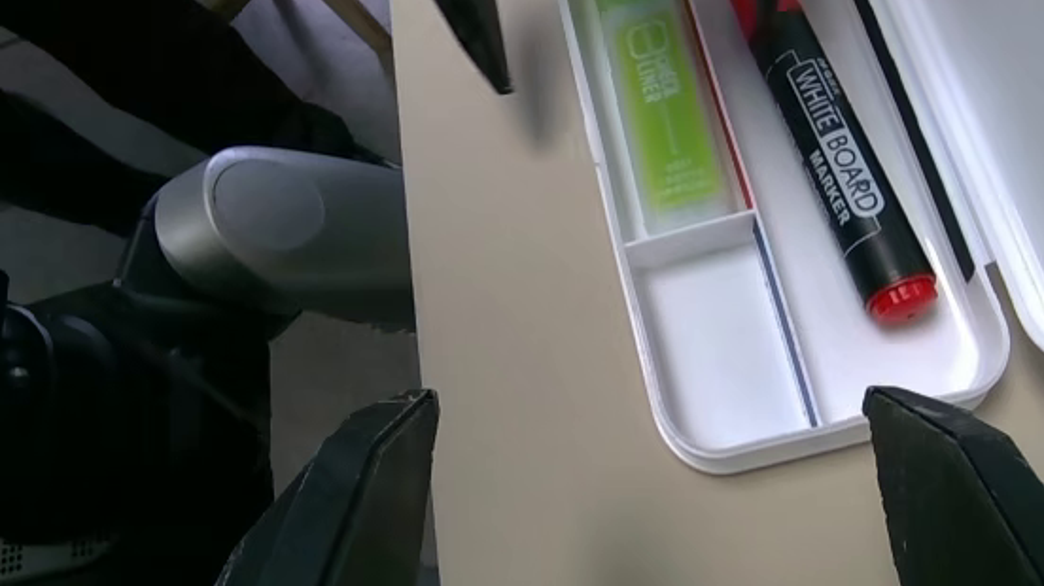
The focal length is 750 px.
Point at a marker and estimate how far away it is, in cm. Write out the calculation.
Pixel: (889, 265)
Edges: (798, 147), (857, 121)
Size in pixels = √((857 − 798)² + (147 − 121)²) = 64 px
Physical size ≈ 1.6 cm
Distance from the camera = focal length × physical size / size in pixels = 750 × 1.6 / 64 = 18.8 cm
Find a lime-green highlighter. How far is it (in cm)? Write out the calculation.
Pixel: (683, 184)
Edges: (612, 81), (695, 61)
Size in pixels = √((695 − 612)² + (81 − 61)²) = 85 px
Physical size ≈ 2.5 cm
Distance from the camera = focal length × physical size / size in pixels = 750 × 2.5 / 85 = 22.1 cm
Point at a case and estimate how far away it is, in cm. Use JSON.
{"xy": [1031, 108], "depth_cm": 16.6}
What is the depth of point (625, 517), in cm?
19.4
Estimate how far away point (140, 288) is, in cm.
36.2
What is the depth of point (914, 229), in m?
0.192
